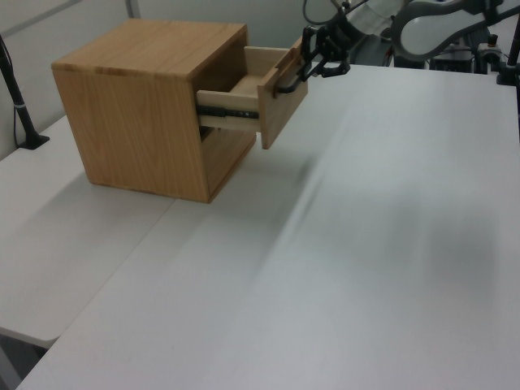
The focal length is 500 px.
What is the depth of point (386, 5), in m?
0.922
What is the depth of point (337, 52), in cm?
103.9
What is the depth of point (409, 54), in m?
0.874
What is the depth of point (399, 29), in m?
0.860
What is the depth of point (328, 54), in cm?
104.2
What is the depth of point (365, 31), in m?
0.967
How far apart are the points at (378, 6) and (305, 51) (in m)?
0.196
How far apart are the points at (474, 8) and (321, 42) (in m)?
0.319
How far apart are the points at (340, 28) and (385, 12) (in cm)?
9.1
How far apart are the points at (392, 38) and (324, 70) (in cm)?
21.9
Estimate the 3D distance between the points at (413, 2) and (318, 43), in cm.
23.0
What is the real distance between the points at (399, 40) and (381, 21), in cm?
10.6
